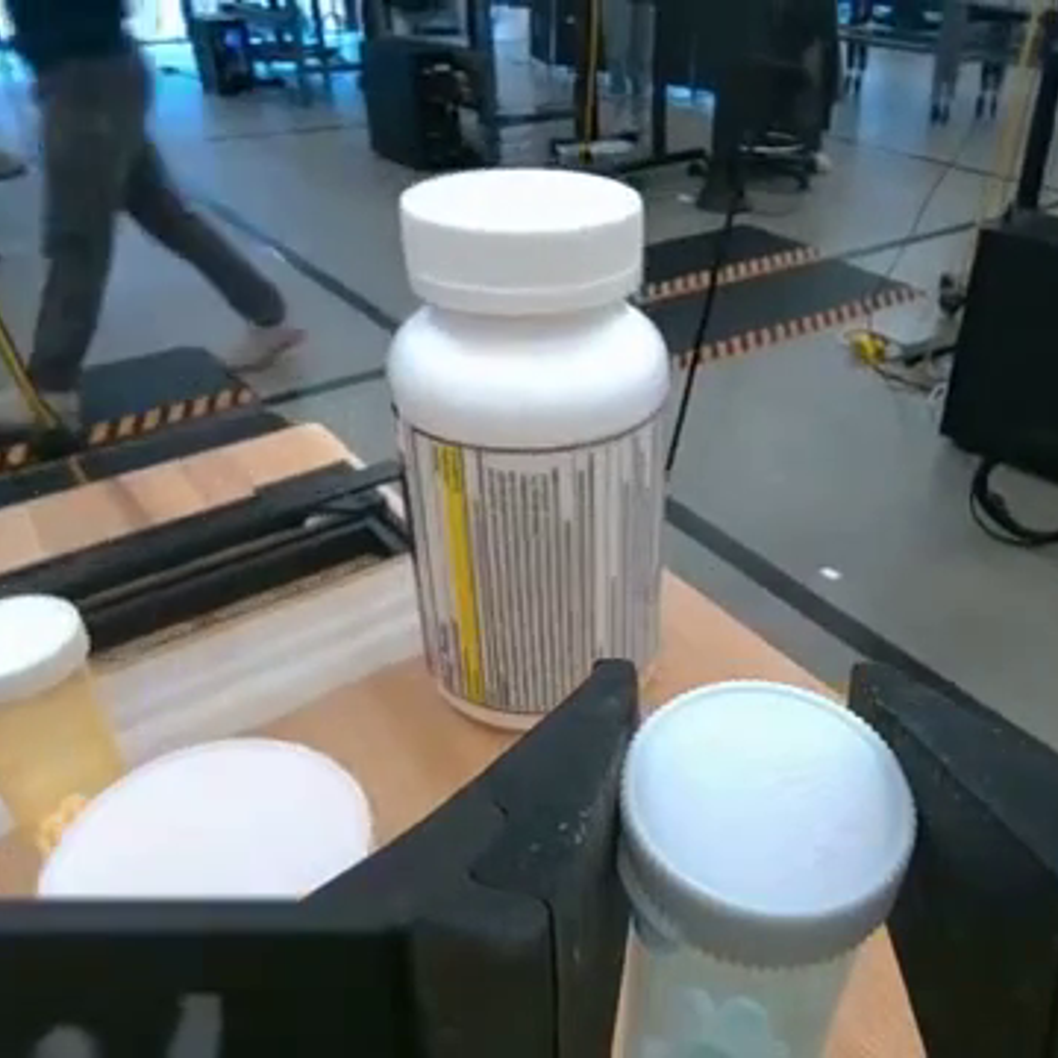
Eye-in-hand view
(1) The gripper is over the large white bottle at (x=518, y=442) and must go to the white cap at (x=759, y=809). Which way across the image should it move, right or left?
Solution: right
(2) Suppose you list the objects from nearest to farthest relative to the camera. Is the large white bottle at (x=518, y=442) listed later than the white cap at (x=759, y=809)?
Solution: yes
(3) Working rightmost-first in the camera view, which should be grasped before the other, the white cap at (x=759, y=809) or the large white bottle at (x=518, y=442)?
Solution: the white cap
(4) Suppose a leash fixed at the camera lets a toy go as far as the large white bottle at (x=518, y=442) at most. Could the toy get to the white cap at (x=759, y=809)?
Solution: yes
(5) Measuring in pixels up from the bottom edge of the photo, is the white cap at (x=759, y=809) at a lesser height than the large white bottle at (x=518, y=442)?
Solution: yes
